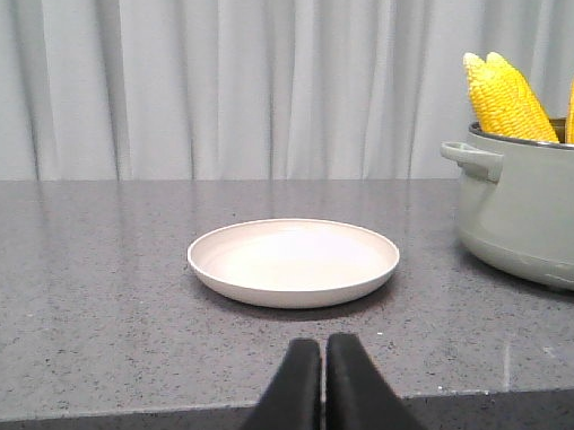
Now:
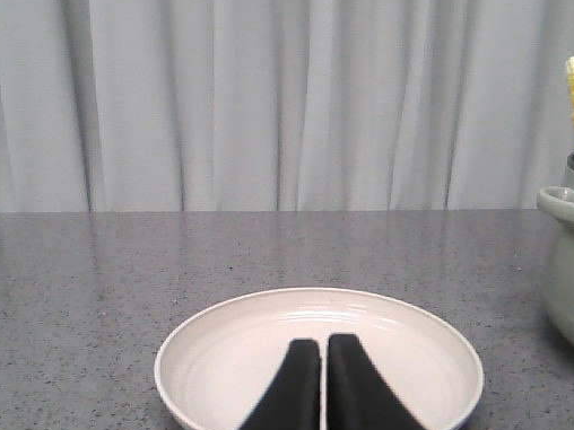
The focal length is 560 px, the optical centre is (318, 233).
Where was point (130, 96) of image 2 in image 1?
[151, 86]
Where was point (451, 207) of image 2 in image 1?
[412, 177]
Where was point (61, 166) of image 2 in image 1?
[96, 143]
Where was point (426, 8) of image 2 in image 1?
[387, 15]
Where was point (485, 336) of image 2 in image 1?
[414, 252]
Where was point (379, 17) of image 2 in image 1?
[350, 23]
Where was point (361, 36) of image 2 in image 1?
[336, 38]
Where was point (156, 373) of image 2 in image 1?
[188, 257]
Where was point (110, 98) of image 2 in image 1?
[135, 88]
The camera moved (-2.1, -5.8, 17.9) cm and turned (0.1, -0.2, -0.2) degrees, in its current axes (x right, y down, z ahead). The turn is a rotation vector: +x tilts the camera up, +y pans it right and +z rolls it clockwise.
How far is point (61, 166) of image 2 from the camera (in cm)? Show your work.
Match in image 1: (96, 143)
Lens distortion: small
With the camera's turn undone = (96, 143) rotated by (-0.1, 0.2, 0.2) degrees = (99, 143)
Shift in x = 99 - 61 = 38 px
Pixels from centre = 99 - 318 = -219 px
Depth = (focal length * move right - pixels from centre * move ahead) / shift = (560 * (-2.1) - (-219) * 17.9) / 38 = (-1176 - (-3920.1)) / 38 = 2744.1 / 38 = 72.2 cm
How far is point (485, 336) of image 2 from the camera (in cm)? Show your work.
Match in image 1: (414, 252)
Lens distortion: small
With the camera's turn undone = (414, 252) rotated by (-0.1, 0.2, 0.2) degrees = (416, 253)
Shift in y = 253 - 336 = -83 px
Pixels from centre = 253 - 233 = 20 px
Depth = (focal length * move down - pixels from centre * move ahead) / shift = (560 * (-5.8) - 20 * 17.9) / (-83) = (-3248 - 358) / (-83) = -3606 / (-83) = 43.4 cm
